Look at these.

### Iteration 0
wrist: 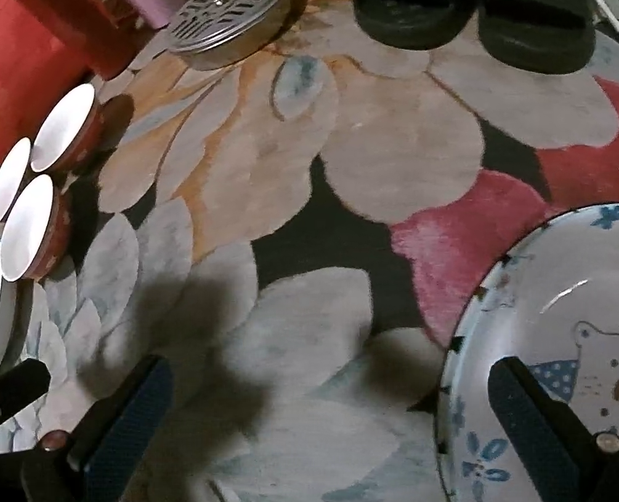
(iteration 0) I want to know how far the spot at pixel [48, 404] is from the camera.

27.4cm.


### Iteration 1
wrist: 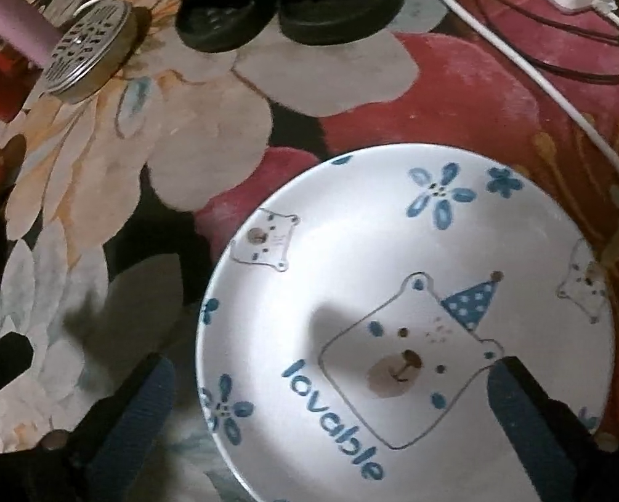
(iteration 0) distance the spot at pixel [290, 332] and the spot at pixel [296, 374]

2.5cm.

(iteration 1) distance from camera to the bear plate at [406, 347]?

17.0cm.

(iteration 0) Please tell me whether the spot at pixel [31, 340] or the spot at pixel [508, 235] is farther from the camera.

The spot at pixel [31, 340].

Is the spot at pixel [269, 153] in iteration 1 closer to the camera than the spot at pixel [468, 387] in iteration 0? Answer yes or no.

No.

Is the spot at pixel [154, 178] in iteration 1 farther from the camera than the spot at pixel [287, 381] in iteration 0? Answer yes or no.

Yes.

